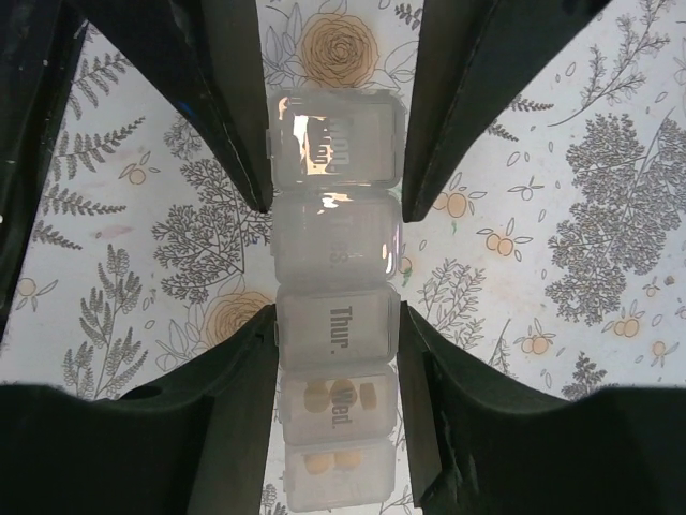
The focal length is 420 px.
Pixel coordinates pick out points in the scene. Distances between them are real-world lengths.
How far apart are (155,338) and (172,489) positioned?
6.31 inches

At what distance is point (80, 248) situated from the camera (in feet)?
0.65

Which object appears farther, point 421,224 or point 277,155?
point 421,224

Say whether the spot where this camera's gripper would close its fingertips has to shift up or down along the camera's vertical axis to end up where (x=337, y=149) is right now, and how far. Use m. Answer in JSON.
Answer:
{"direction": "up", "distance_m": 0.052}

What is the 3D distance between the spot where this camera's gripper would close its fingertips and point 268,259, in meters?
0.08

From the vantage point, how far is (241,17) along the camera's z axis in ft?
0.30

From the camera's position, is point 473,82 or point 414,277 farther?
point 414,277

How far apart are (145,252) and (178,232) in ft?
0.06

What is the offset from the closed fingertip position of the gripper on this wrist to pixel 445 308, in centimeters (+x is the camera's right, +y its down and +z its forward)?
(5.7, 0.6, 8.0)

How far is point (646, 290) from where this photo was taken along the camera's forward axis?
24.7cm

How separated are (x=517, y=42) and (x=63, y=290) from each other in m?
0.21

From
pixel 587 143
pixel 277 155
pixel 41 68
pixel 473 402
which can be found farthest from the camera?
pixel 587 143

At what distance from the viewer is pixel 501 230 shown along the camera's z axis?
9.07 inches

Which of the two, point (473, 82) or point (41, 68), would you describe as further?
point (41, 68)

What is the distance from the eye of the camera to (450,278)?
22.8 cm

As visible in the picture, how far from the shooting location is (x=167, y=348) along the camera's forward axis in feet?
0.68

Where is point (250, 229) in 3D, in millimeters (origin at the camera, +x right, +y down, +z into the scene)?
(-46, -16, 210)

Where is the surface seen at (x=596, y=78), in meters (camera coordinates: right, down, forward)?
(0.141, -0.102, 0.233)

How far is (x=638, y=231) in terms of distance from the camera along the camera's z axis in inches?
9.59

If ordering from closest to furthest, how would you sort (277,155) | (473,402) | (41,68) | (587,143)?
(473,402) → (277,155) → (41,68) → (587,143)

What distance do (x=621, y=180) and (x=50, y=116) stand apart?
300mm

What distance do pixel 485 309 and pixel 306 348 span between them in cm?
13.3

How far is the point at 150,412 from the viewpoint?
52 millimetres

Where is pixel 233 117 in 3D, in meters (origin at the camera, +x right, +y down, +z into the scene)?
(-0.023, -0.030, 0.087)

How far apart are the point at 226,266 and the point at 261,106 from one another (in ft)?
0.37

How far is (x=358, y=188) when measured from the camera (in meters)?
0.13

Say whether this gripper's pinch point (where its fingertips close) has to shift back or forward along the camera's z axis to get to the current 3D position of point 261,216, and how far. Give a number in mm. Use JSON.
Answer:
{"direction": "forward", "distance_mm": 61}
